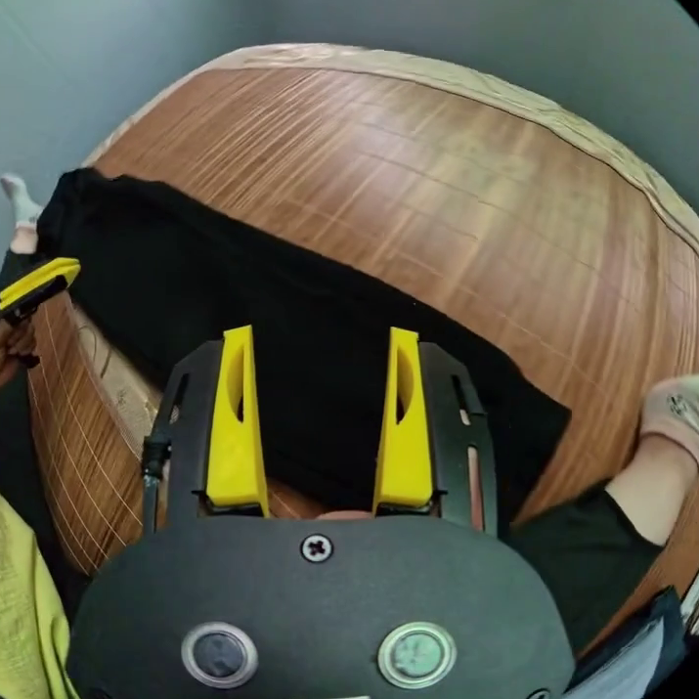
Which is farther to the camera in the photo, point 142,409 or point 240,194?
point 240,194

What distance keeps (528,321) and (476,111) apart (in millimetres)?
371

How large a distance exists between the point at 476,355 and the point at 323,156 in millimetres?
319

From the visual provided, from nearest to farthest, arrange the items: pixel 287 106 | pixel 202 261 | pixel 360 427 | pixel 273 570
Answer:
pixel 273 570 < pixel 360 427 < pixel 202 261 < pixel 287 106

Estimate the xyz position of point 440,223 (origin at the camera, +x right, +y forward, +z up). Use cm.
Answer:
(10.2, 27.3, 13.6)

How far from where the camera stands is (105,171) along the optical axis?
43.1 cm

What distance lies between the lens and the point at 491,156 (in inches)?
11.52

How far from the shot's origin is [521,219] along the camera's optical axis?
265mm

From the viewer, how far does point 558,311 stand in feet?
0.77

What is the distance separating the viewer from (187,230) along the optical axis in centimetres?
29.8

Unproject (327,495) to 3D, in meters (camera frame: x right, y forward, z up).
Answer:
(-0.016, 0.215, -0.125)

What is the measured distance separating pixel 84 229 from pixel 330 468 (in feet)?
2.03

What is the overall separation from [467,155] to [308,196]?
0.739ft

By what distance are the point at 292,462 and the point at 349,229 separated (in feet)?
0.80

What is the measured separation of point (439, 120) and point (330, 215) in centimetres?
25.9

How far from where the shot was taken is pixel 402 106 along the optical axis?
33.9 centimetres

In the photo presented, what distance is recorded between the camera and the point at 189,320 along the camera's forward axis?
0.26 m

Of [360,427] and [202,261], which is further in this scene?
[202,261]

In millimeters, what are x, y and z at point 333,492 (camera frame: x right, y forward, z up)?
(-11, 215, -122)

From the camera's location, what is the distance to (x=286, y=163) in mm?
323

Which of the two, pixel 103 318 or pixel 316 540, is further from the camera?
pixel 103 318

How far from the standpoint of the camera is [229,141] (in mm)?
362

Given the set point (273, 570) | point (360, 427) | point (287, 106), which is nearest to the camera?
point (273, 570)
